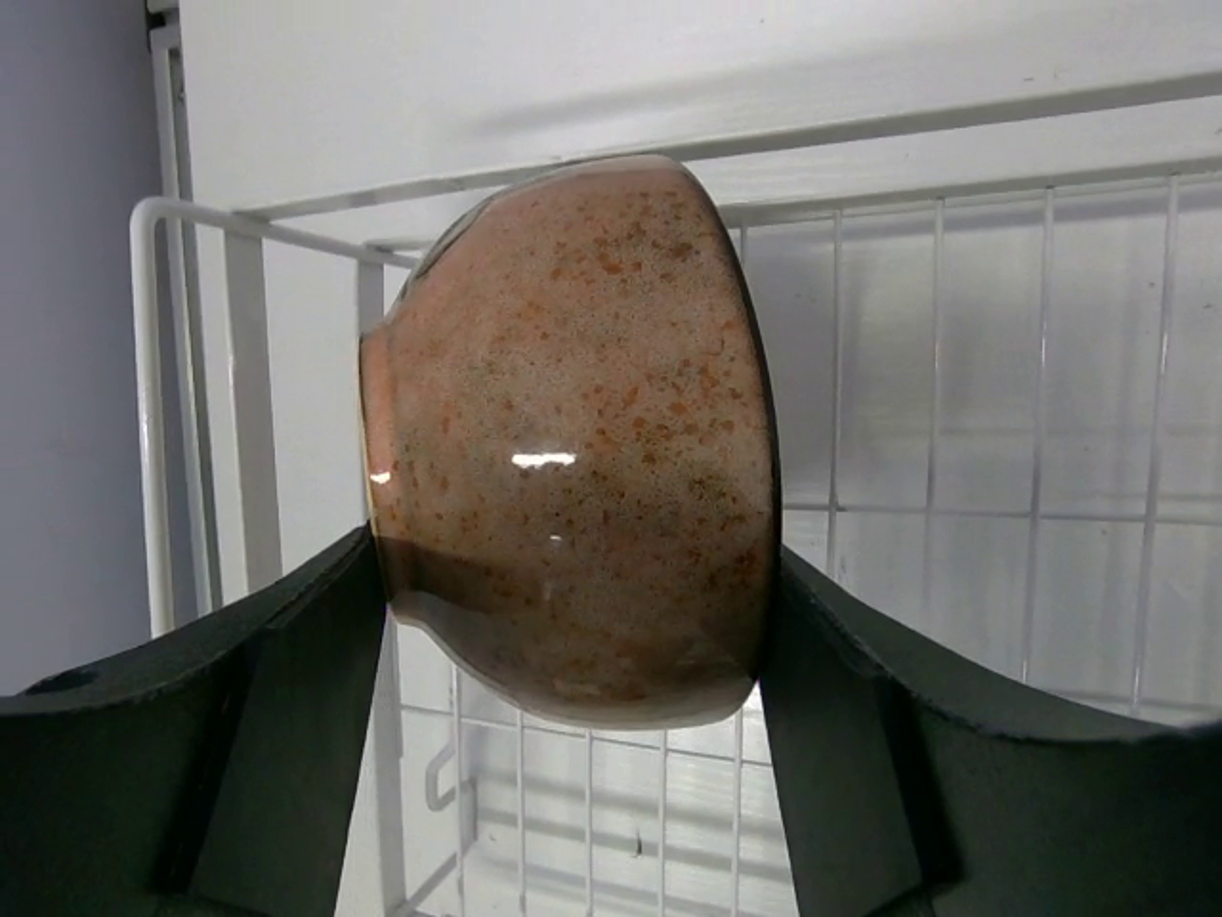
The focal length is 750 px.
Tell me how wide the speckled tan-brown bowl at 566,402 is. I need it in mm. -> Approx. 68 mm
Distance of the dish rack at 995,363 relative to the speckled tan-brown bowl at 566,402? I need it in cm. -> Approx. 18.3 cm
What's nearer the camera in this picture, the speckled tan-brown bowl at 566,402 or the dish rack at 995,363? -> The speckled tan-brown bowl
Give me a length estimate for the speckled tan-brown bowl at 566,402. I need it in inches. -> Approx. 3.8 in
